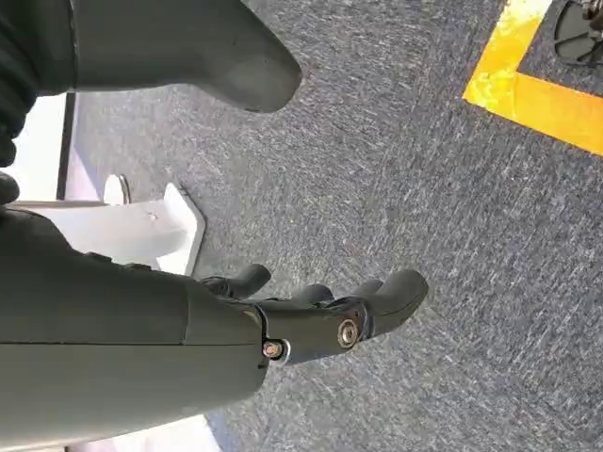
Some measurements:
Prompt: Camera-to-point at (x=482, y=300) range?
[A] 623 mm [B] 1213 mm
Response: [A] 623 mm

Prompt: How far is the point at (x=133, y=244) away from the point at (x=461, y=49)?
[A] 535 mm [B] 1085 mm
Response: [B] 1085 mm

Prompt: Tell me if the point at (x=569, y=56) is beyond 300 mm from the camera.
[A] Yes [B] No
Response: [A] Yes

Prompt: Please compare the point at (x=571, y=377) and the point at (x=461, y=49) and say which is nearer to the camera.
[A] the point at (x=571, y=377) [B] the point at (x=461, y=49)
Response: [A] the point at (x=571, y=377)

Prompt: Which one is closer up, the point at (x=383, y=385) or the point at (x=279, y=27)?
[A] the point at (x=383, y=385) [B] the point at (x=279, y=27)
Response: [A] the point at (x=383, y=385)

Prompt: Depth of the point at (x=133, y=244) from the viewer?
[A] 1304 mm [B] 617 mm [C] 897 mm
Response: [A] 1304 mm

